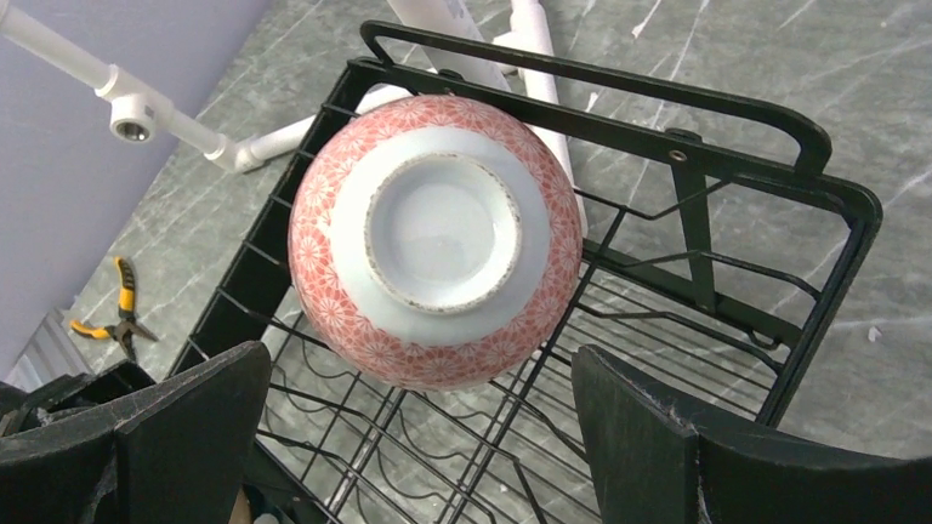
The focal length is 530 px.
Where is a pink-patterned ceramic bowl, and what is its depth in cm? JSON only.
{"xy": [436, 233], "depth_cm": 15.7}
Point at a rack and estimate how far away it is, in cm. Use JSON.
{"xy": [428, 485], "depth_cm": 42.6}
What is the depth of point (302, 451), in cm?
48.7
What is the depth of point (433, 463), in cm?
43.0
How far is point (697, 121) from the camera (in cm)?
41.7
